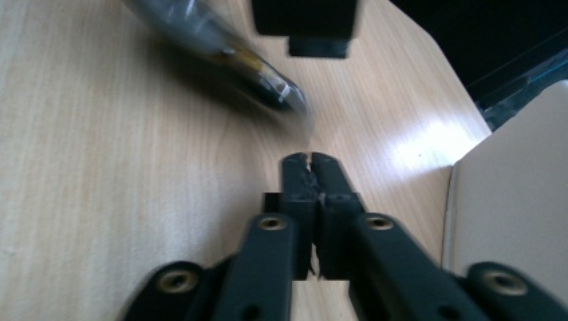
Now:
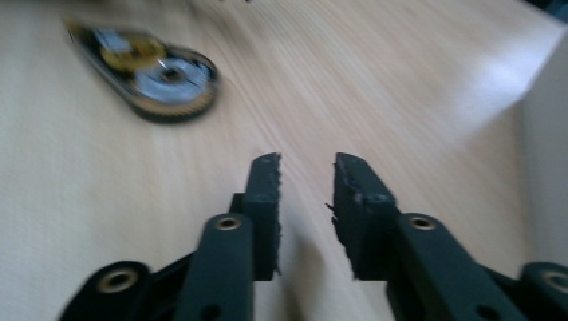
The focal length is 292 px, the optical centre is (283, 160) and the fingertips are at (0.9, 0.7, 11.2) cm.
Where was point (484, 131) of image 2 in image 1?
[425, 179]
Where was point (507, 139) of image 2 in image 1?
[439, 192]
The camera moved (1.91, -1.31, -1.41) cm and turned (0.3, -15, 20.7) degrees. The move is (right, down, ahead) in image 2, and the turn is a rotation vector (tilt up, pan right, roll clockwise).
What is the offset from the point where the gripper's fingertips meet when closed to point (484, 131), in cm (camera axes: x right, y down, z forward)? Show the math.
In image 1: (425, 179)
Lens distortion: small
With the camera's turn undone = (425, 179) rotated by (-0.3, 15, -20.7) degrees = (532, 108)
Shift in x = 532 − 484 = 48 px
Pixels from centre = 532 − 283 = 249 px
Depth = (focal length × move right − pixels from centre × move ahead) / shift = (292 × 1.91 − 249 × (-1.41)) / 48 = (557.72 − (-351.09)) / 48 = 908.81 / 48 = 18.9 cm
Right of the camera = (x − centre x) × depth / focal length = (484 − 283) × 18.9 / 292 = 13.0 cm
Down from the camera = (y − centre y) × depth / focal length = (131 − 160) × 18.9 / 292 = -1.9 cm
From the fingertips = (right, down, depth) − fingertips = (13.0, -1.9, 18.9) − (0.9, 0.7, 11.2) = (12.1, -2.6, 7.7) cm
Would closing now pinch that exact spot? no
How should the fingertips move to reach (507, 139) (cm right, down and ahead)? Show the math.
In image 1: (439, 192)
Lens distortion: small
With the camera's turn undone = (439, 192) rotated by (-0.3, 15, -20.7) degrees = (557, 115)
Shift in x = 557 − 507 = 50 px
Pixels from centre = 557 − 283 = 274 px
Depth = (focal length × move right − pixels from centre × move ahead) / shift = (292 × 1.91 − 274 × (-1.41)) / 50 = (557.72 − (-386.34)) / 50 = 944.06 / 50 = 18.9 cm
Right of the camera = (x − centre x) × depth / focal length = (507 − 283) × 18.9 / 292 = 14.5 cm
Down from the camera = (y − centre y) × depth / focal length = (139 − 160) × 18.9 / 292 = -1.4 cm
From the fingertips = (right, down, depth) − fingertips = (14.5, -1.4, 18.9) − (0.9, 0.7, 11.2) = (13.6, -2.1, 7.7) cm
Would closing now pinch that exact spot? no
